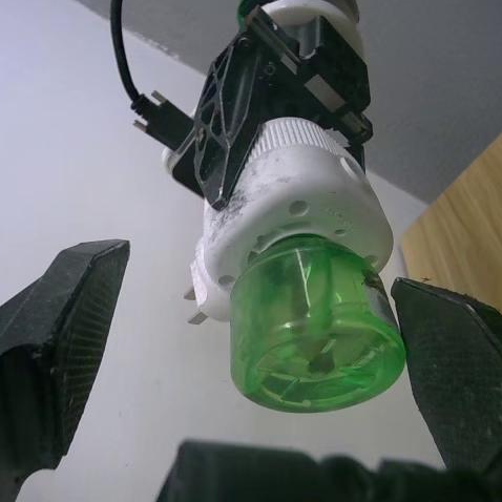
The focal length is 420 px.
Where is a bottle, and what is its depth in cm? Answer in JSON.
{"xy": [315, 340], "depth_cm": 9.4}
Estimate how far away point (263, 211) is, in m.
0.107
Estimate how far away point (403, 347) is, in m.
0.096
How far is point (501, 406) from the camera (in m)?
0.066
